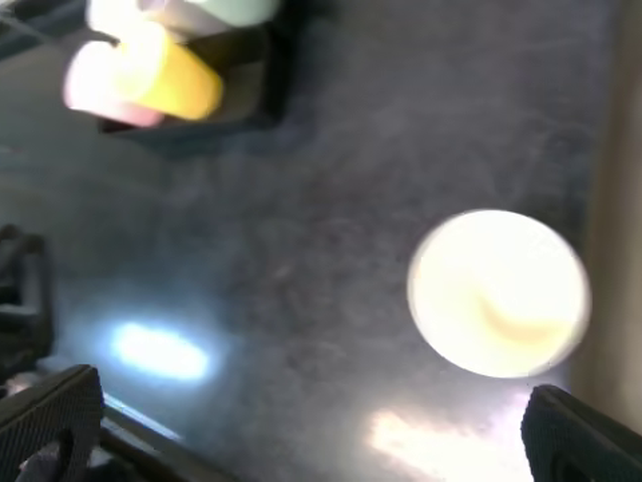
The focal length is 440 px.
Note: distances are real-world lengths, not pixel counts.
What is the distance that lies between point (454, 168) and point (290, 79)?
0.622 ft

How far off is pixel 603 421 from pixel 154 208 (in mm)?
510

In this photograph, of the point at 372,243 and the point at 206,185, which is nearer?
the point at 372,243

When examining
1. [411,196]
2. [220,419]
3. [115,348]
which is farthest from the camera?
[115,348]

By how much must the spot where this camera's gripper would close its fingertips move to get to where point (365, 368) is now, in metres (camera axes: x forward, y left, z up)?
(0.231, -0.035, -0.066)

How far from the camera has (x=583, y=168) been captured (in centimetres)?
26.4

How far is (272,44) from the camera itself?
1.366 feet

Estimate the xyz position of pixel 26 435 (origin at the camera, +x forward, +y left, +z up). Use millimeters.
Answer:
(72, 50, -33)

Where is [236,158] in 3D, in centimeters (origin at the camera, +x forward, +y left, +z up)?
(44.4, 8.6, 8.3)

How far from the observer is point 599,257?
256 mm

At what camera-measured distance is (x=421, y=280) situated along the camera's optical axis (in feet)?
0.75

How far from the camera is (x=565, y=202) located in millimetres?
267

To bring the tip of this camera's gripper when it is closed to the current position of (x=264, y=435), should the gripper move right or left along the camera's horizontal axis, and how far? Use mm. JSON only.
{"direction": "left", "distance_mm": 48}

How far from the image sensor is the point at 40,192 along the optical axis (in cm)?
70.2

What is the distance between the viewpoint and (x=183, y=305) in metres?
0.46

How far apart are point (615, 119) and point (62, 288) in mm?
665

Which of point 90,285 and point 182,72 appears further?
point 90,285

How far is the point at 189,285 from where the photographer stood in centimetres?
46.0

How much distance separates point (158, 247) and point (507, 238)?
0.40 m

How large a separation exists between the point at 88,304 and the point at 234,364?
0.28 m

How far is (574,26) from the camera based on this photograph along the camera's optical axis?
27.8cm

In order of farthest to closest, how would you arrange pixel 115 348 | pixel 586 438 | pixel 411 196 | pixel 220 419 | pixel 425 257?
1. pixel 115 348
2. pixel 220 419
3. pixel 411 196
4. pixel 425 257
5. pixel 586 438

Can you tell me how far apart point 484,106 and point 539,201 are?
0.08 meters

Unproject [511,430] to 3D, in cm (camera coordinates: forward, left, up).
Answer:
(26.6, -11.7, -11.6)

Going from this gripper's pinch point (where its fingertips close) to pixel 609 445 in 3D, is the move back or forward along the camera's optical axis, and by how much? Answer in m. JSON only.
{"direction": "back", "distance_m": 0.027}

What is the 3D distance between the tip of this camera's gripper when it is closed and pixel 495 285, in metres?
0.17

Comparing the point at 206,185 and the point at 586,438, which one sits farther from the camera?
the point at 206,185
